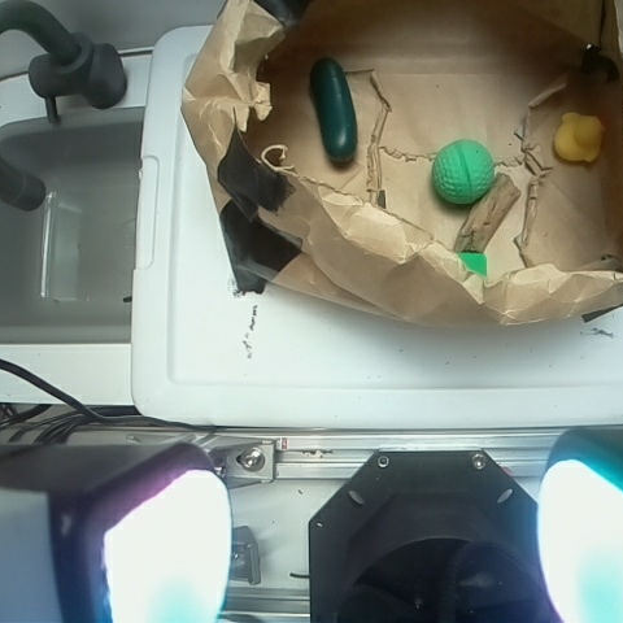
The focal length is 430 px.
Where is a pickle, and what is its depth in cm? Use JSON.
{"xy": [334, 109], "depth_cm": 27.9}
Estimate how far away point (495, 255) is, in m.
0.289
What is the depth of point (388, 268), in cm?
17.8
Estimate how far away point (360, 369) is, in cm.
28.5
